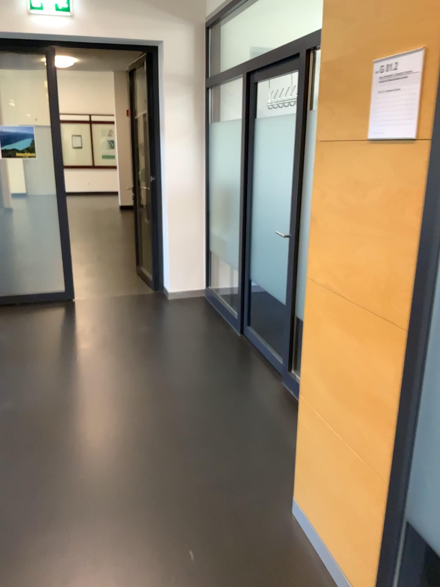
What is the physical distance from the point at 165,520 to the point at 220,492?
295 millimetres

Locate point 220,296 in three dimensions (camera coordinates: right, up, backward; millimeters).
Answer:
(9, -88, -4961)

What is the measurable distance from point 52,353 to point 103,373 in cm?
58

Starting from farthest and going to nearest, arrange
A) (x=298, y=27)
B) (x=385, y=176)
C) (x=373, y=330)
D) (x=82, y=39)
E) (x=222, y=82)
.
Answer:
(x=222, y=82), (x=82, y=39), (x=298, y=27), (x=373, y=330), (x=385, y=176)

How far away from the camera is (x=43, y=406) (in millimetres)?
3031

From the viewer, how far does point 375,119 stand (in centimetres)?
137

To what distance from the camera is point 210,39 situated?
4.66 metres

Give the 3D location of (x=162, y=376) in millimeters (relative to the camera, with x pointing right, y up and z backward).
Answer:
(-395, -623, -3447)

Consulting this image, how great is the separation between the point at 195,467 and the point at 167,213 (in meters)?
2.95

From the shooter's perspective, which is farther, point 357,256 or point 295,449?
point 295,449

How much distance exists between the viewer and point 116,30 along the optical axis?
4320 mm

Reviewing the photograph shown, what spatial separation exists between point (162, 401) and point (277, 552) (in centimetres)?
133

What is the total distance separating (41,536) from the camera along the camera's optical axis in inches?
79.6

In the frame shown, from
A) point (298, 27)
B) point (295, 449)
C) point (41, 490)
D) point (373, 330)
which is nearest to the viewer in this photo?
point (373, 330)

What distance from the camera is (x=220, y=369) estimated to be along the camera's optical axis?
3.56 metres

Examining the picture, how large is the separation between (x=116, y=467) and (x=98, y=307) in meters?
2.54

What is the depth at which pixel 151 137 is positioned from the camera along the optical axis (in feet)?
15.9

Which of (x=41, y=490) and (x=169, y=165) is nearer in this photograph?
(x=41, y=490)

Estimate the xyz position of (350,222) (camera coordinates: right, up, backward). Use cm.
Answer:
(42, 20, -156)

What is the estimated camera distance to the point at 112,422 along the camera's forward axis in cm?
286

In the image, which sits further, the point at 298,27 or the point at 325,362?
the point at 298,27

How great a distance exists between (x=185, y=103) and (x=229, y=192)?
37.1 inches

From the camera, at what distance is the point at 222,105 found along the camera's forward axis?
477cm
